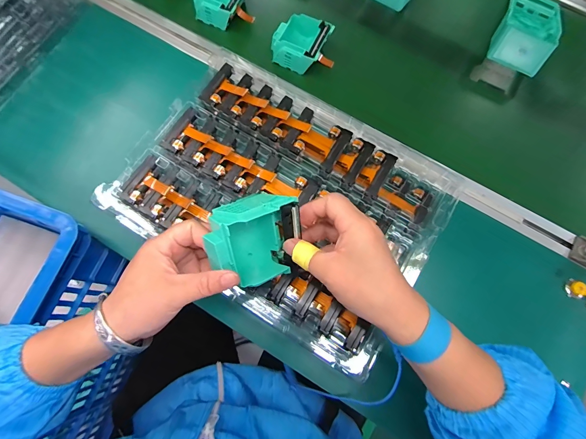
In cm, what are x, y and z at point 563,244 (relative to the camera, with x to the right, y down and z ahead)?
(37.7, 3.5, 42.9)

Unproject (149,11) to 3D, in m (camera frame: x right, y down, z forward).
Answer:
(-0.240, -0.348, 0.516)

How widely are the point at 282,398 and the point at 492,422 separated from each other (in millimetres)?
296

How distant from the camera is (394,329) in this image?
230mm

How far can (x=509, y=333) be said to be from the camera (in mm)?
454

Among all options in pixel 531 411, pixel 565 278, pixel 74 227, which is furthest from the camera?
pixel 565 278

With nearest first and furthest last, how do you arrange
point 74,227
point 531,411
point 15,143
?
point 531,411, point 74,227, point 15,143

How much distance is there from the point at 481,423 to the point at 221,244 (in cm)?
24.0

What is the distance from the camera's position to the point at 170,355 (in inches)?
21.44

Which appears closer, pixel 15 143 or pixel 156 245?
pixel 156 245

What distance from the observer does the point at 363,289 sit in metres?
0.232

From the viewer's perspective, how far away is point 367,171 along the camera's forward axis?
39.9 cm

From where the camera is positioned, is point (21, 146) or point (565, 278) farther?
point (21, 146)

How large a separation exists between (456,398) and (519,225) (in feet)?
0.952

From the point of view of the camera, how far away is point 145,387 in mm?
521

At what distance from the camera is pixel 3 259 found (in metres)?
0.730

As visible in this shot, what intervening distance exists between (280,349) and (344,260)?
0.211 meters

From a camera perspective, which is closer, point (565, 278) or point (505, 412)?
point (505, 412)

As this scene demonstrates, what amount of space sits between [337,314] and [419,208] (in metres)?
0.177

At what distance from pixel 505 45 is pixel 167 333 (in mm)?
735

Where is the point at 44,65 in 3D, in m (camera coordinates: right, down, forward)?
(-0.391, -0.242, 0.484)

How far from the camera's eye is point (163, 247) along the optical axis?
0.264 m

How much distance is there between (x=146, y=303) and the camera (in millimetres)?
246
